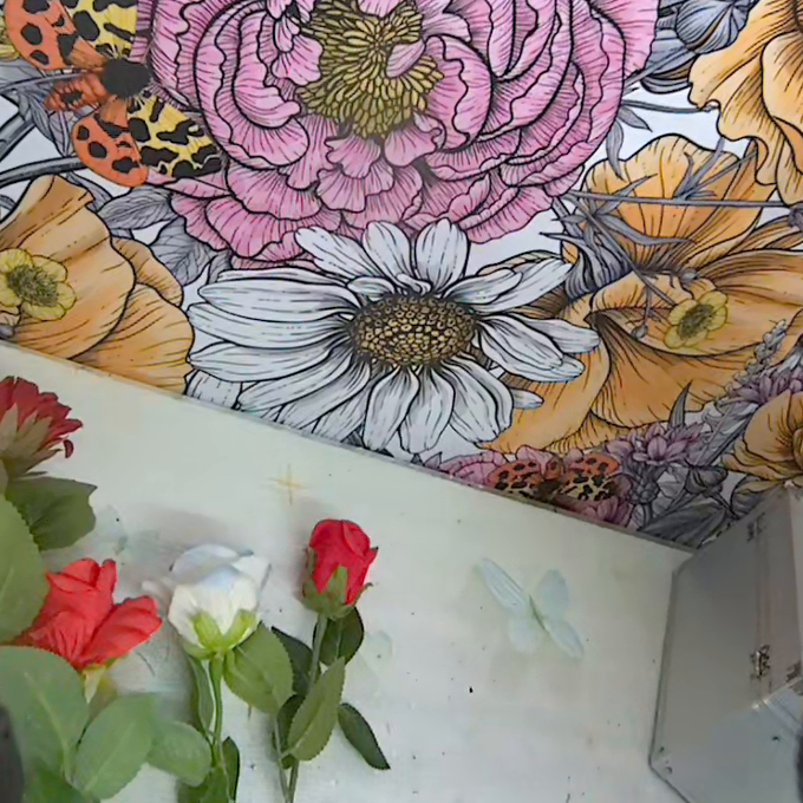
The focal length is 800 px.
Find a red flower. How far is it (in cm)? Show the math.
Location: (86, 630)
Edge pixels: (48, 594), (142, 643)
Size in pixels = √((142 - 48)² + (643 - 594)²) = 106 px
Actual size ≈ 5.6 cm
Distance = focal length · actual size / size in pixels = 800 · 5.6 / 106 = 42.3 cm
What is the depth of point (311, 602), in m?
0.568
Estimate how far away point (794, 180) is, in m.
0.626
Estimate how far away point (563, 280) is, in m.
0.653
